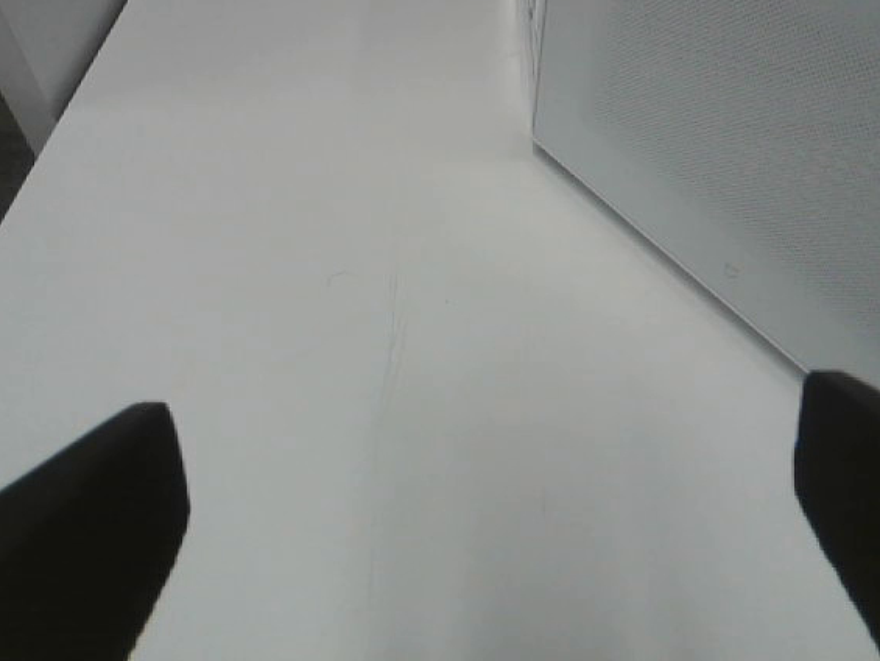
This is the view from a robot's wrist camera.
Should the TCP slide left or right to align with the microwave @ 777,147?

Right.

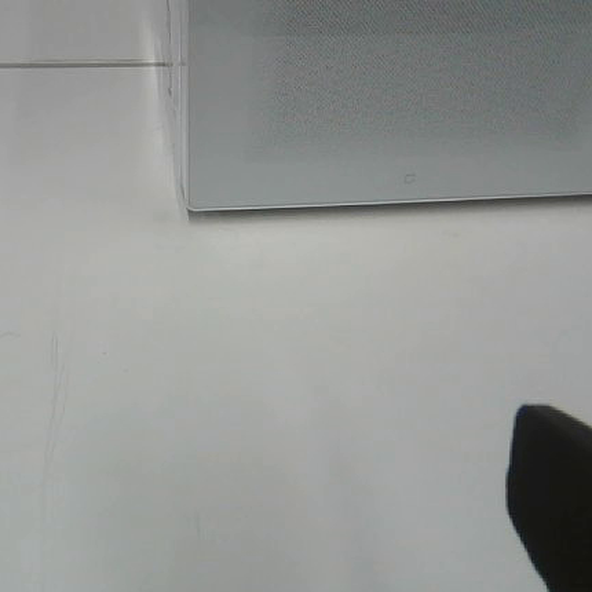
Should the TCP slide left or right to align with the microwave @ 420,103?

Right.

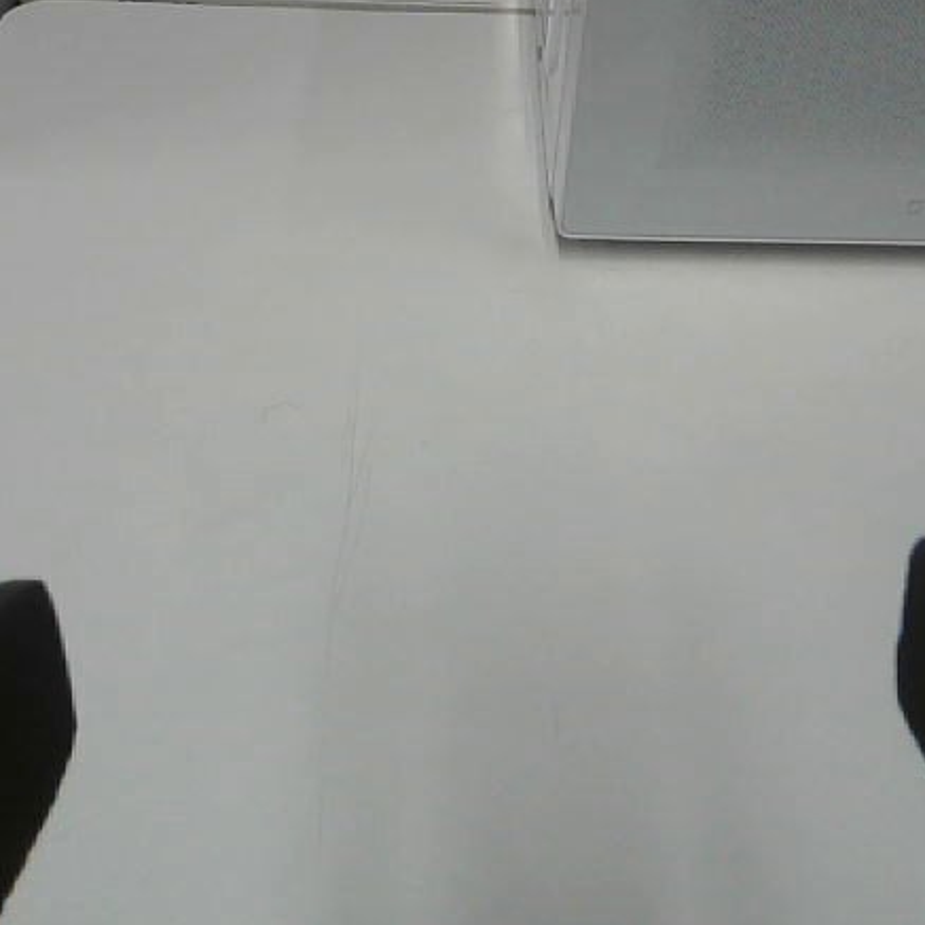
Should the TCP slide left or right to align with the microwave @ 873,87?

Right.

